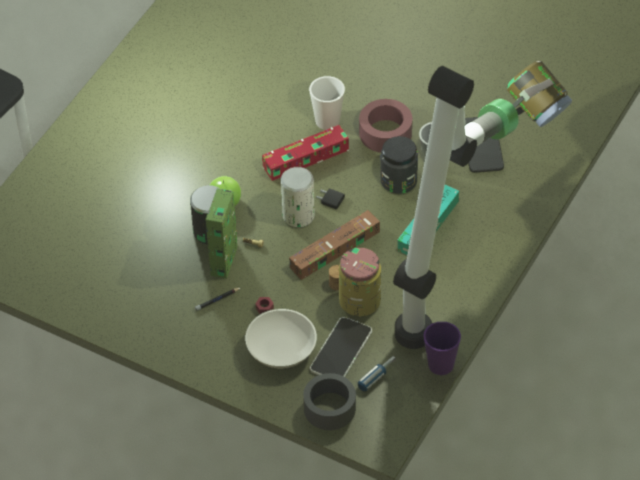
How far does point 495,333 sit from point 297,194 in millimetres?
1101

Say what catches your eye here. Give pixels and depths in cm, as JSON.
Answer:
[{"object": "bowl", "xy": [281, 338], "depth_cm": 446.4}, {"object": "jar", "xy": [359, 282], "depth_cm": 441.4}]

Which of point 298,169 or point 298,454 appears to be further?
point 298,454

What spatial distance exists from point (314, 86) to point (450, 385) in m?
0.77

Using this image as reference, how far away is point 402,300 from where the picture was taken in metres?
4.52

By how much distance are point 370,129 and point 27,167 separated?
73.5cm

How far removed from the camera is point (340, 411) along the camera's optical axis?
4.30 meters

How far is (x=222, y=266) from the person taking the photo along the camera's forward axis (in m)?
4.54

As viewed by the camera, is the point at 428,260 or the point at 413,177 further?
the point at 413,177

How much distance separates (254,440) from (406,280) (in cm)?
113.0

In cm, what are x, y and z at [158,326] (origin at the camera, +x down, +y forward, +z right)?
(17.4, 449.3, -32.4)

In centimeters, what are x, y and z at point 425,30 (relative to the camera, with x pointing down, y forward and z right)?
(-46.8, 500.4, 23.6)

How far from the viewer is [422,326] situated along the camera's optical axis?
442.4 centimetres

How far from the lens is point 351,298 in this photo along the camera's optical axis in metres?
4.45

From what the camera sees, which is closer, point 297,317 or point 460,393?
point 297,317

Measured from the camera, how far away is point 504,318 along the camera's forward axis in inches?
217.73

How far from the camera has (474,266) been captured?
457.6 centimetres

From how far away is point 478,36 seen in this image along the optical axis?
16.369ft
